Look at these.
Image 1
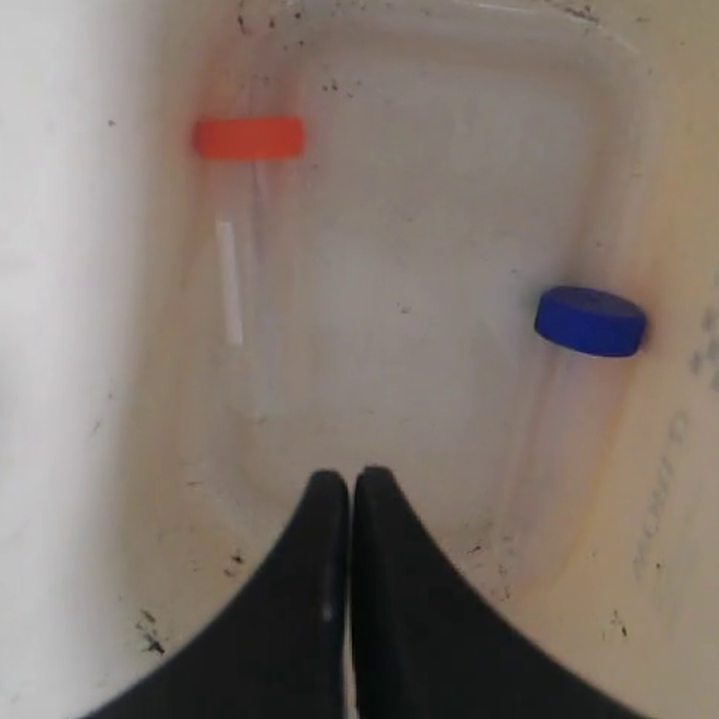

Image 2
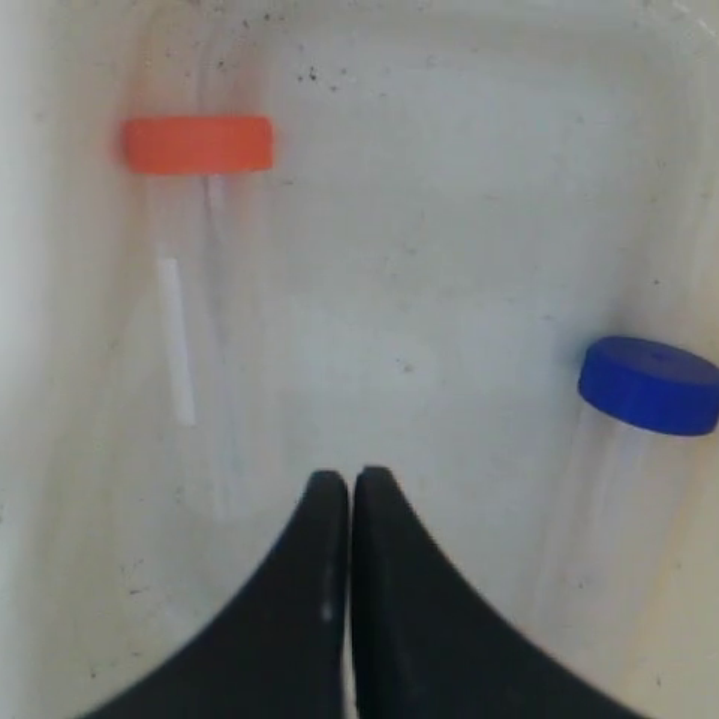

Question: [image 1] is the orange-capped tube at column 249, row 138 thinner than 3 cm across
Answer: Yes

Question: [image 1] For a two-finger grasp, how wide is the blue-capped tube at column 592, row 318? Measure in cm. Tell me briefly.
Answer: Somewhere near 3.2 cm.

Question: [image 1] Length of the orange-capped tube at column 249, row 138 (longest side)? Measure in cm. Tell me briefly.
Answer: 3.7 cm, roughly.

